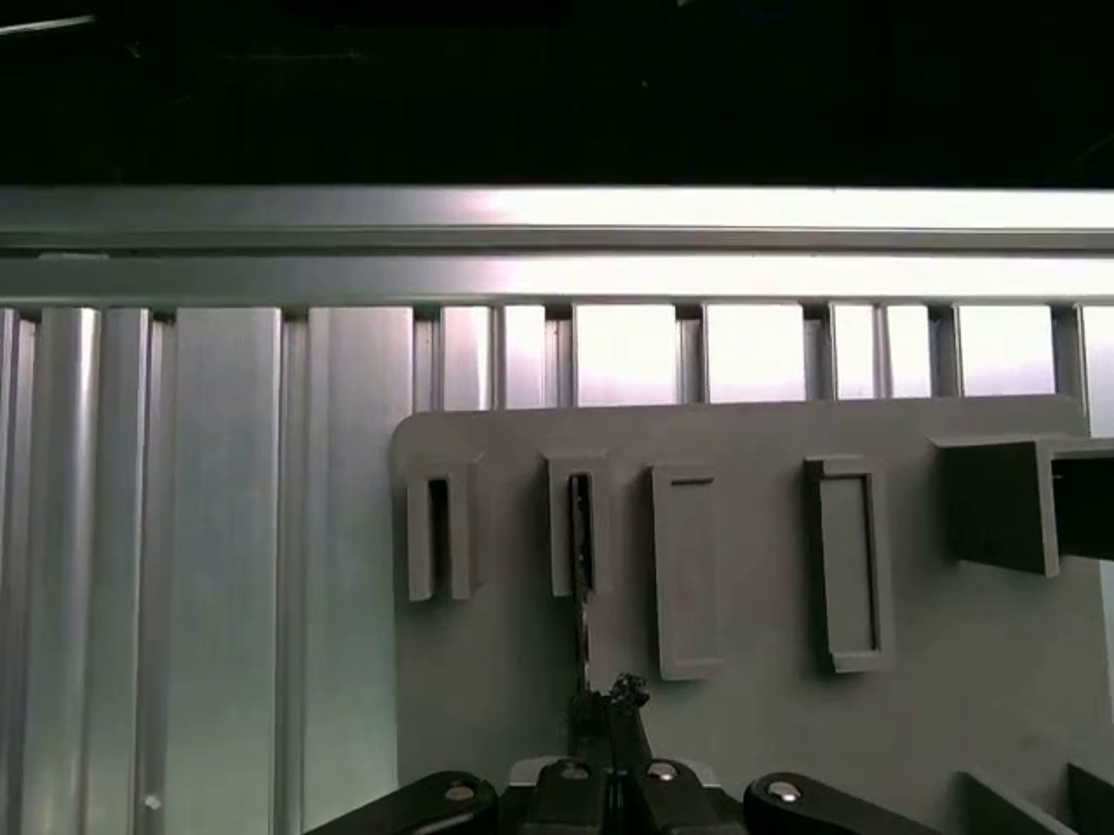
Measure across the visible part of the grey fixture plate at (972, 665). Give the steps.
True size ≈ 20.7 cm
Edges: (397, 629), (1100, 610)
Size in pixels = √((1100 - 397)² + (629 - 610)²) = 703 px
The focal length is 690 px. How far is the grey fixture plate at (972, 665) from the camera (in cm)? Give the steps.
Depth = focal length · true size / size in pixels = 690 · 20.7 / 703 = 20.3 cm
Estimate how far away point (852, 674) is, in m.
0.198
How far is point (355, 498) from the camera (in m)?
0.201
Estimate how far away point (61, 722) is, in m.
0.196
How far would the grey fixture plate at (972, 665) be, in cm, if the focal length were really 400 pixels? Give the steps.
Depth = focal length · true size / size in pixels = 400 · 20.7 / 703 = 11.8 cm
